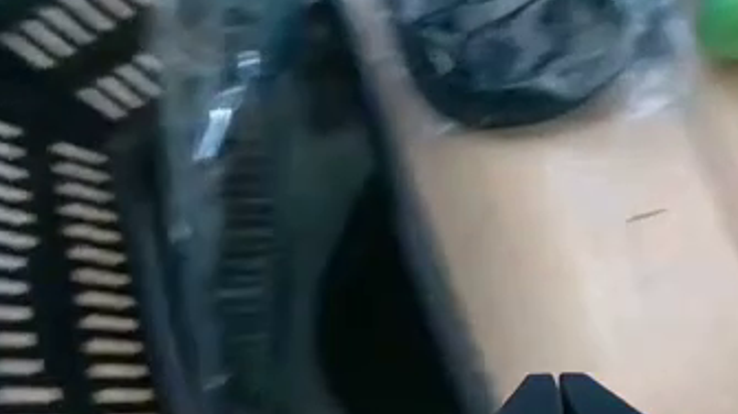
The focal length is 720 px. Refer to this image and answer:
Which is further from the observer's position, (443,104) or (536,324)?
(443,104)

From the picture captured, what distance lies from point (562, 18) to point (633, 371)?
0.084 metres

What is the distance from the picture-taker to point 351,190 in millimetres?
191

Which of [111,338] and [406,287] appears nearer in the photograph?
[406,287]

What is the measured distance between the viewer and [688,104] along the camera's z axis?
15.9 cm

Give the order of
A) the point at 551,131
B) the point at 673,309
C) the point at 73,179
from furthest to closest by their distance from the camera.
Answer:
1. the point at 73,179
2. the point at 551,131
3. the point at 673,309

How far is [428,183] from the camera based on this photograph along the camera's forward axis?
0.606 ft

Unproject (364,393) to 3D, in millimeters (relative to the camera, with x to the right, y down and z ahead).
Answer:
(-1, 45, 173)

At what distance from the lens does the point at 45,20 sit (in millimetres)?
204

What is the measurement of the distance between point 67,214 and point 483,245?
0.375ft

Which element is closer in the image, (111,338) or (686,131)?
(686,131)

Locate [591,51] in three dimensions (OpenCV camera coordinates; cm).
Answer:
(5.3, -3.7, 16.5)

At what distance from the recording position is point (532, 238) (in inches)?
6.58

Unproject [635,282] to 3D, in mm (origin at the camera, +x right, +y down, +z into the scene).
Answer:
(60, 17, 152)

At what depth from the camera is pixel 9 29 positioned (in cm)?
20.5

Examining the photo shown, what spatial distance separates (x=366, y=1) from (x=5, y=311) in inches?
4.83

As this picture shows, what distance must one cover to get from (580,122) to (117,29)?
0.125 metres

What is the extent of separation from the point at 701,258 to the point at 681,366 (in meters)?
0.024

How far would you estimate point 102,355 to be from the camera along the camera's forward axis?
19.2 centimetres

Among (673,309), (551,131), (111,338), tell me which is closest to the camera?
(673,309)

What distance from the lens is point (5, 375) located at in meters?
0.173

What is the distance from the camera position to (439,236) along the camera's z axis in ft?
0.587

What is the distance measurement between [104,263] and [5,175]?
32 mm
